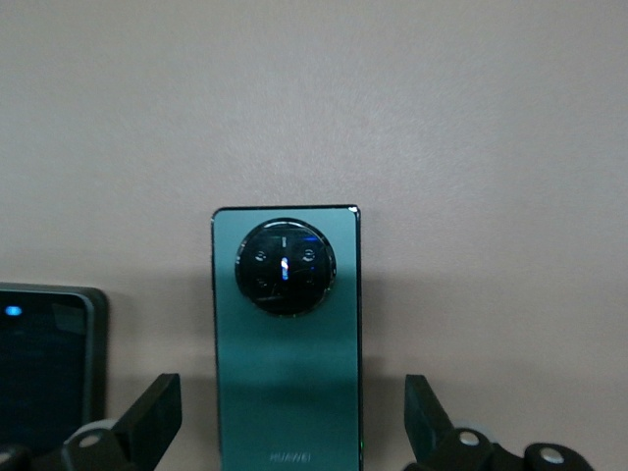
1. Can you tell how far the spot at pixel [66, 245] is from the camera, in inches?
7 inches
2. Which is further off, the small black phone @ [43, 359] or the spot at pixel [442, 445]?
the small black phone @ [43, 359]
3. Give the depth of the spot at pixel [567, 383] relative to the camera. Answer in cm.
19 centimetres
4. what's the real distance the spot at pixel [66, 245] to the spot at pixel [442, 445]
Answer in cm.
19 centimetres
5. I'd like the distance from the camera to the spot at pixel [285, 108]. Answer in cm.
19 centimetres
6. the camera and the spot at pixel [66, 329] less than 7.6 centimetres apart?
nope
